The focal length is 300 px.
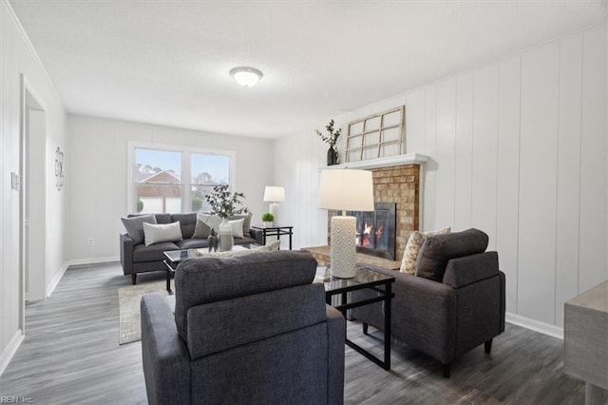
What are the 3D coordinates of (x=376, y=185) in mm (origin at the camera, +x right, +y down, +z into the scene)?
(1013, -232, 4137)

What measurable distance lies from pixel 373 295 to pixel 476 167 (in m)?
1.89

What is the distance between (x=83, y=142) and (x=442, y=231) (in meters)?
5.77

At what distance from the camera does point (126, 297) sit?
3420 millimetres

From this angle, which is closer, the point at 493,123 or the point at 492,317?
the point at 492,317

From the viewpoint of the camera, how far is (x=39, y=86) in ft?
10.2

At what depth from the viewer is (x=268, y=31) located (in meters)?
2.50

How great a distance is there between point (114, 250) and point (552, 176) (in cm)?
635

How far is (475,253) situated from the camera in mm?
2146

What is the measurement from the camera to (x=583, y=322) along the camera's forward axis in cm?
132

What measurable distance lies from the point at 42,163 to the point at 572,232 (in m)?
5.24

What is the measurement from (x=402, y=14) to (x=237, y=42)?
4.61 feet

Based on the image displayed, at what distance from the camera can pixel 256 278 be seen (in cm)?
123

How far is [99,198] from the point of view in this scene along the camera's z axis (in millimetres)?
5258

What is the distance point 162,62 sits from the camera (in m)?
3.07

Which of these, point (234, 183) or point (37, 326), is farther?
point (234, 183)

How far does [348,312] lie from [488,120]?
2.41 m

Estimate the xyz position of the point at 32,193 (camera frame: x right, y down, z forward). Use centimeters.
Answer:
(-294, -10, 322)

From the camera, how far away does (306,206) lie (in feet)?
19.0

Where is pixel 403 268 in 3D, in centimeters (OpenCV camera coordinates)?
(78, 52, 233)

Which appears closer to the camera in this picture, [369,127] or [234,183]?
[369,127]

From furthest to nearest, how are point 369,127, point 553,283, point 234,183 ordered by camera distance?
1. point 234,183
2. point 369,127
3. point 553,283

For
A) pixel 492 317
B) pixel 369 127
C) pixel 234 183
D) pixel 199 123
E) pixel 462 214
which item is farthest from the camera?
pixel 234 183
